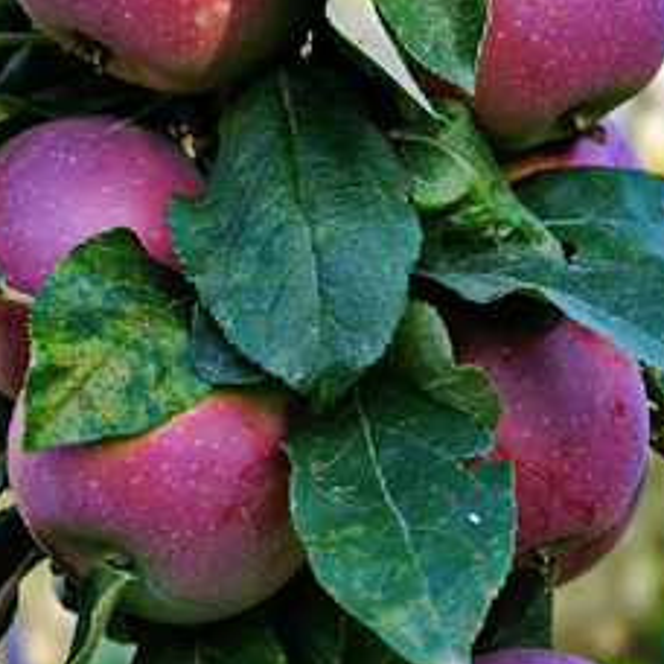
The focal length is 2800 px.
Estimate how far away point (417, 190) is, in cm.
63.6
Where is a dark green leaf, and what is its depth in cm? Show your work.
Location: (301, 234)
Opposite edges: (286, 71), (318, 400)
Span in the image = sqrt((318 - 286)**2 + (400 - 71)**2) = 331 px
True span ~ 7.3 cm
Depth = focal length * true span / span in the image = 2800 * 7.3 / 331 = 61.8 cm
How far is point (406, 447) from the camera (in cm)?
60.5
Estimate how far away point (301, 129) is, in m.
0.636
